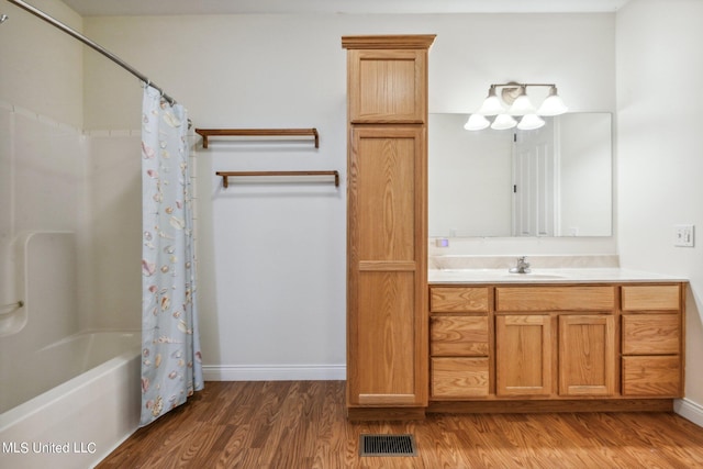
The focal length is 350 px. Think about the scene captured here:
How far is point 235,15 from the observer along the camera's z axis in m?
2.52

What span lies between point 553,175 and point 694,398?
1.54 m

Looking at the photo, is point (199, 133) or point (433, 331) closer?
point (433, 331)

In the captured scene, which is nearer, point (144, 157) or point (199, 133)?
point (144, 157)

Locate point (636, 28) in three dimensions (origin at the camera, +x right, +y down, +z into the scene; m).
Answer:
(1.92, -1.39, 2.34)

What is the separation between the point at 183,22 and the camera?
2531 millimetres

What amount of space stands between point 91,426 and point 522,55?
3434 millimetres

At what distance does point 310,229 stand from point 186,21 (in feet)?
5.79

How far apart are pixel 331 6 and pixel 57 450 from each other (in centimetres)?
290

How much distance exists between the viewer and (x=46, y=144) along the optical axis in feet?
7.27

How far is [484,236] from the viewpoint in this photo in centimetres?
254

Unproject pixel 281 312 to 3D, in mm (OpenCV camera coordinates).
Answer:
(-514, 575, 2557)

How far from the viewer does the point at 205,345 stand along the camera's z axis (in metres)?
2.56

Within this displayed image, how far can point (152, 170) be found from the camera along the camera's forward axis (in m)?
1.95

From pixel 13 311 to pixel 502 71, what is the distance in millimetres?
3509

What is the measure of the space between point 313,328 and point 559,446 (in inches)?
63.0

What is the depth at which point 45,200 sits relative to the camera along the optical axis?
7.30 feet

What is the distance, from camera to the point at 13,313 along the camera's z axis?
2.00 metres

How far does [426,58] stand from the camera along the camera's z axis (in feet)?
6.32

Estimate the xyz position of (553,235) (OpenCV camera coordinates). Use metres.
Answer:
(1.47, 0.01, 2.54)

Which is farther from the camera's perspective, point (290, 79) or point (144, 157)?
point (290, 79)
